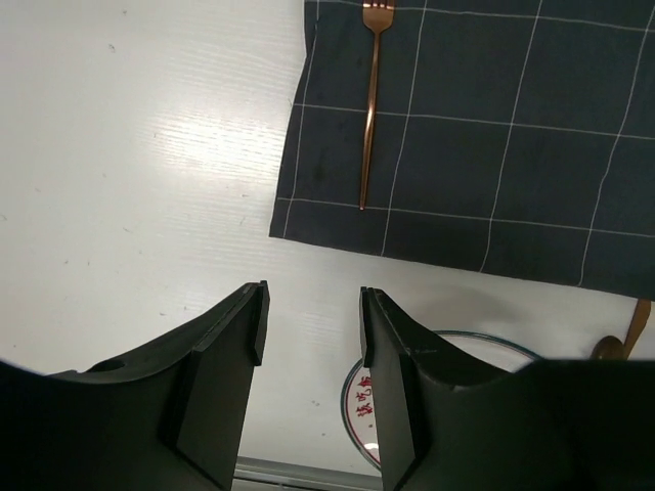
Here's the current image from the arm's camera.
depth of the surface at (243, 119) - 37 cm
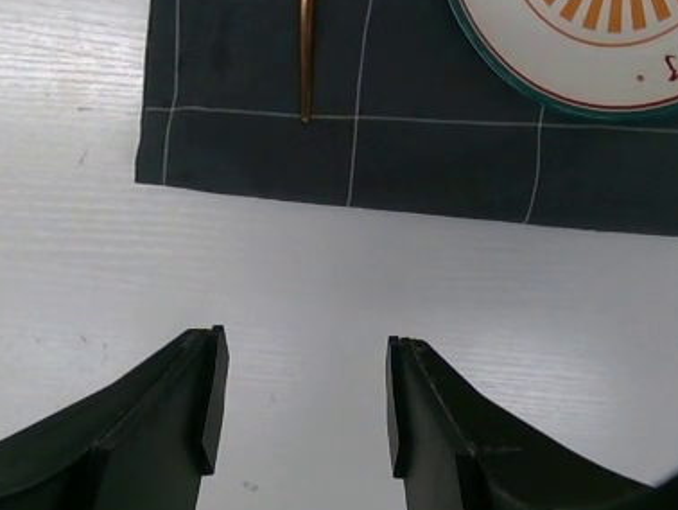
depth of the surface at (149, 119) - 36 cm
